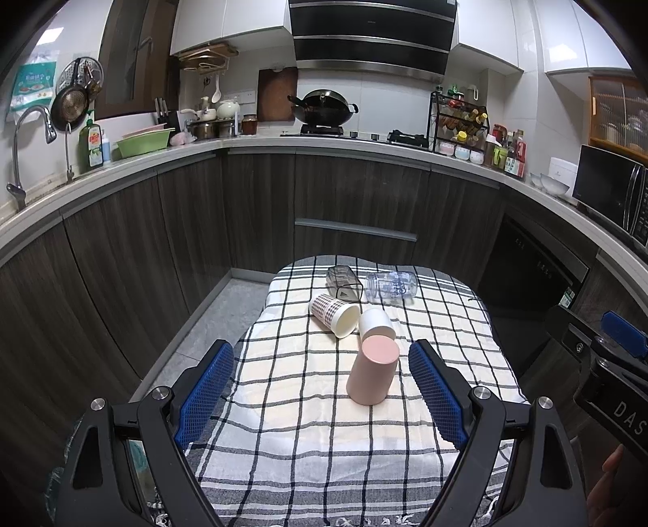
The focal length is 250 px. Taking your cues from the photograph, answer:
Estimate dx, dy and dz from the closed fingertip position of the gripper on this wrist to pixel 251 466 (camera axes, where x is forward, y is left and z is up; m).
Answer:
(0.121, 0.093, -0.220)

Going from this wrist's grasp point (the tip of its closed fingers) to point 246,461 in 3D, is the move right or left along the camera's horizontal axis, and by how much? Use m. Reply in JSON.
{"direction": "left", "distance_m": 0.100}

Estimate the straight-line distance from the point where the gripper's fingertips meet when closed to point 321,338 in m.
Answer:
0.38

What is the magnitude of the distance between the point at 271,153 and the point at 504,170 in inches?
44.76

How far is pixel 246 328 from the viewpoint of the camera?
115.0 centimetres

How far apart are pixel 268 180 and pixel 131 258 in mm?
702

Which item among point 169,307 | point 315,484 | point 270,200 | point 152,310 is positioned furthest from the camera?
point 270,200

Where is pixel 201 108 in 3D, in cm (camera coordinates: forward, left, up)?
(123.2, 79.3, 111.2)

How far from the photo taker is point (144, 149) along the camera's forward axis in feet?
2.74

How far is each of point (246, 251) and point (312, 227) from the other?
41.3 cm

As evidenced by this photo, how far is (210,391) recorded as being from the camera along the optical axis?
0.258ft

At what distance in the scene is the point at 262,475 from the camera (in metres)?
0.24

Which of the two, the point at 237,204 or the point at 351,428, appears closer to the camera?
the point at 351,428

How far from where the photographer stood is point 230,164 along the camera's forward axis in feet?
3.50

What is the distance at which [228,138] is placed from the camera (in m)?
1.09

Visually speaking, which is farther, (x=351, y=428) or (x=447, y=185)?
(x=447, y=185)

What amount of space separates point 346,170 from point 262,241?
571mm

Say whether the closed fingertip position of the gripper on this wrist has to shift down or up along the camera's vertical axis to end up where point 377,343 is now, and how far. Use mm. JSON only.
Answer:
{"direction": "down", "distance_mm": 64}

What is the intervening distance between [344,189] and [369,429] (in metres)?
0.96

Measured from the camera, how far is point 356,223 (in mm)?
1133

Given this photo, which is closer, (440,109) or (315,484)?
(315,484)

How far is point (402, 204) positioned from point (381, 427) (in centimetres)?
94.0

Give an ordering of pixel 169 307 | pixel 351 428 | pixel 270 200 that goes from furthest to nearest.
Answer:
pixel 270 200 → pixel 169 307 → pixel 351 428

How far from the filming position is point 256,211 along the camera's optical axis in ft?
3.90

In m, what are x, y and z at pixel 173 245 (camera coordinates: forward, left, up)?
(0.861, 0.586, 0.120)

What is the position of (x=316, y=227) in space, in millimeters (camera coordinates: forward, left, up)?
(1180, 22, 234)

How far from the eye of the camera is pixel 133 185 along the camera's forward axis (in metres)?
0.58
